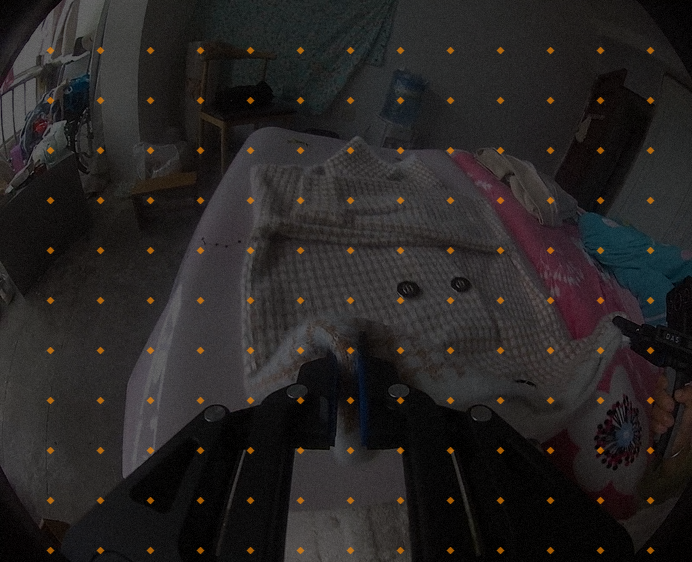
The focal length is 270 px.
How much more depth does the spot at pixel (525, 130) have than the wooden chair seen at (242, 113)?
~865 millimeters
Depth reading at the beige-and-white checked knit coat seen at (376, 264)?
~323 millimeters
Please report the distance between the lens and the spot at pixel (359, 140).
~513 millimeters
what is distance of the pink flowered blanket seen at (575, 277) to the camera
~421 millimeters
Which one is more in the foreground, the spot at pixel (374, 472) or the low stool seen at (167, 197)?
The spot at pixel (374, 472)
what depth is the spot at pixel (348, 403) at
~90 millimeters
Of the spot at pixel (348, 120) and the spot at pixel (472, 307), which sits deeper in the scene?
The spot at pixel (348, 120)
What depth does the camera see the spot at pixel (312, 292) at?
~276 millimeters
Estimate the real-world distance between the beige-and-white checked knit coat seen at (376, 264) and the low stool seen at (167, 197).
~1117 millimeters
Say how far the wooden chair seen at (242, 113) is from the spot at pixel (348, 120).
~988 millimeters
